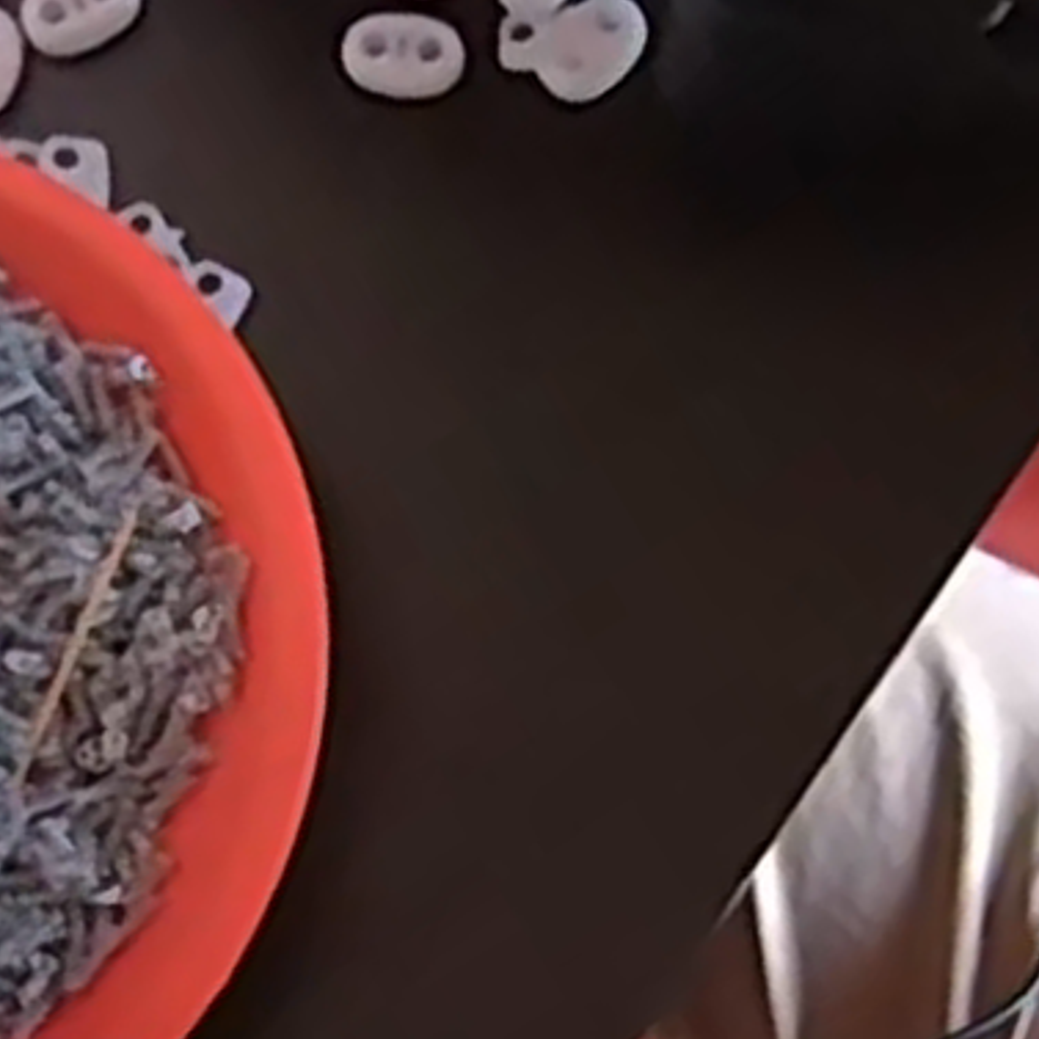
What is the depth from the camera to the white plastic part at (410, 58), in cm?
36.8
